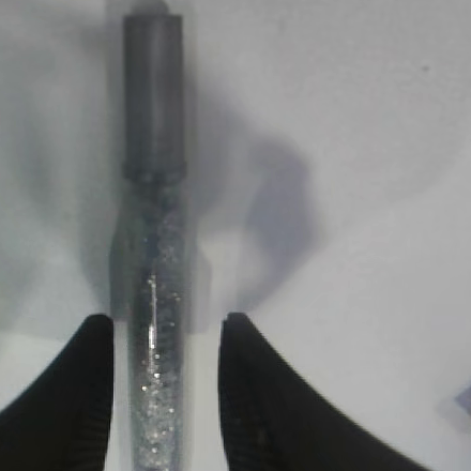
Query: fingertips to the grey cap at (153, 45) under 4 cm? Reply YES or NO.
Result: NO.
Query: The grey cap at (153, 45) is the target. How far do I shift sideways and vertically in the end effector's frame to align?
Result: 0.3 cm left / 6.6 cm up.
